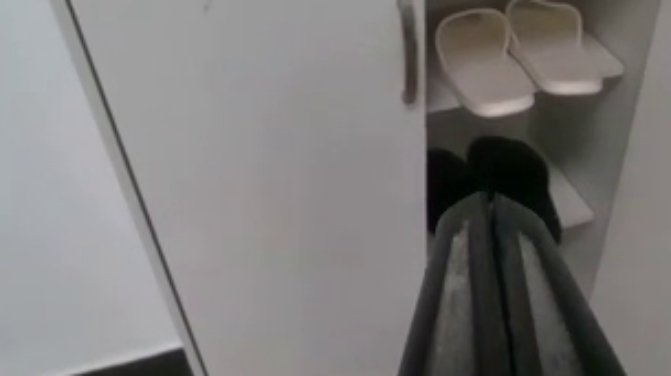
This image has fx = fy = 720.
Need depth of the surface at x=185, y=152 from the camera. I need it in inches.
From the lens, the surface at x=185, y=152 is about 24.5 in away.
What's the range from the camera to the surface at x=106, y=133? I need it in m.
The surface at x=106, y=133 is at a depth of 0.582 m.
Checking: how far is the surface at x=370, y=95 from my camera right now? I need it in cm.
The camera sees the surface at x=370, y=95 at a depth of 64.4 cm.
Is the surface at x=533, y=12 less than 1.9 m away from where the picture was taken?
Yes
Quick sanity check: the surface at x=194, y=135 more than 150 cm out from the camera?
No
